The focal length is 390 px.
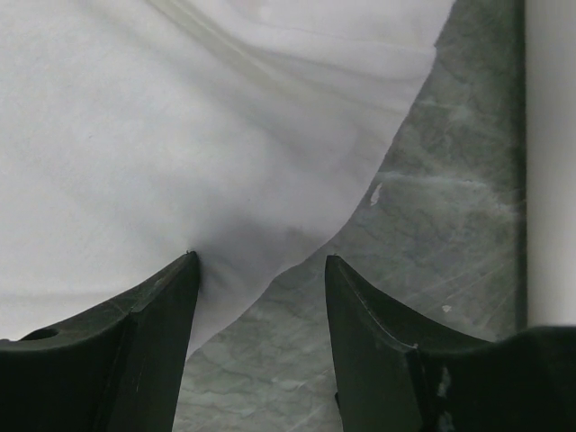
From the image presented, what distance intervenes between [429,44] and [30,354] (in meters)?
0.14

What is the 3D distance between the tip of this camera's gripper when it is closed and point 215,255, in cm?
1.9

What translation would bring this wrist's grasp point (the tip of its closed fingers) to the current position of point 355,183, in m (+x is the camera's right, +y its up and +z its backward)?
(0.037, 0.031, -0.005)

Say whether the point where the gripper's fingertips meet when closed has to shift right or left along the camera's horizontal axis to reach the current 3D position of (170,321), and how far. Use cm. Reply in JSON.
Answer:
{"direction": "left", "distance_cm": 2.2}

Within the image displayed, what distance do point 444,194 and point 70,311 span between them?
0.517 ft

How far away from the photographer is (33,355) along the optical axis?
1.86 inches

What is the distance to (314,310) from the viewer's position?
6.93 inches

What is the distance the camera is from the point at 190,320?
0.13 metres

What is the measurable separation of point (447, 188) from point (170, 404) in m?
0.13

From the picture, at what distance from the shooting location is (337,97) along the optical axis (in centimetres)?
13.7

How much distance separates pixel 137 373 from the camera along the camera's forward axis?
82 millimetres

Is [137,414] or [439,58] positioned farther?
[439,58]

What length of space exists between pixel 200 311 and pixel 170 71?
95 mm

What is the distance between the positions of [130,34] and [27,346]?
0.09 m

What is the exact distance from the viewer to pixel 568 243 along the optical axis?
0.16m

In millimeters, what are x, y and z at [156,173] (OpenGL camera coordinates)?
(-46, 15, -134)

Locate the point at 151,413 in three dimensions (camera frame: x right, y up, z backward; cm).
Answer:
(-3.3, -4.7, -9.2)

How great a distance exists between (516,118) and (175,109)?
0.13 m

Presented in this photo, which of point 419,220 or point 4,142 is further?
point 419,220

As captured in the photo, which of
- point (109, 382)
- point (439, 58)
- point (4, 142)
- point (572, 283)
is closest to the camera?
point (109, 382)

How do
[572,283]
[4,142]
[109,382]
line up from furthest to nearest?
[572,283]
[4,142]
[109,382]

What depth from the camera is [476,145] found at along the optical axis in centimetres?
15.9

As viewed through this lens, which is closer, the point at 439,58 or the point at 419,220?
the point at 439,58

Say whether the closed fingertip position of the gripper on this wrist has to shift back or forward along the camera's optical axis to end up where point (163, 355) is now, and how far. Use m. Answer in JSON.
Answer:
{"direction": "back", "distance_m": 0.049}

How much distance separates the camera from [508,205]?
0.17m

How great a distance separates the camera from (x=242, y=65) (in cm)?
12.6

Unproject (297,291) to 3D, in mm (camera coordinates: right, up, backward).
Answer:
(4, -32, -170)
